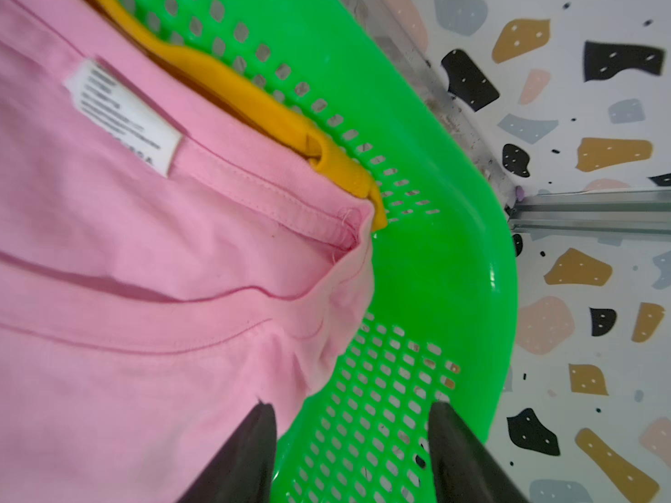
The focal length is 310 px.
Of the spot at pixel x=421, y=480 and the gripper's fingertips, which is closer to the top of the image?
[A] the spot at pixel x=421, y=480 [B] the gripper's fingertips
B
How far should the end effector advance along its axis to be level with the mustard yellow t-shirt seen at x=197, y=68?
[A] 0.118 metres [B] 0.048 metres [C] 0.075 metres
B
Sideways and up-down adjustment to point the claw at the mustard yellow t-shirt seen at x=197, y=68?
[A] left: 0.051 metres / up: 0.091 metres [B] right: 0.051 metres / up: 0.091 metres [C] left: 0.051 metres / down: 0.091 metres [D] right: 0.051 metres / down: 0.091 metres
A
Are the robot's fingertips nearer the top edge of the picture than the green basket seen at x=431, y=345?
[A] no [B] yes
A
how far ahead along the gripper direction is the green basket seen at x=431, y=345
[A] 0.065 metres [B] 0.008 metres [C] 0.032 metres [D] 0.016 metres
A
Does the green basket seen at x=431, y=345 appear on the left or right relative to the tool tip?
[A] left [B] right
B
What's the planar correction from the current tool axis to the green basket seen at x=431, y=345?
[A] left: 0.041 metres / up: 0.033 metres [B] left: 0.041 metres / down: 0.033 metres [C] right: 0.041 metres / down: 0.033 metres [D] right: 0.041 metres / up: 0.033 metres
C
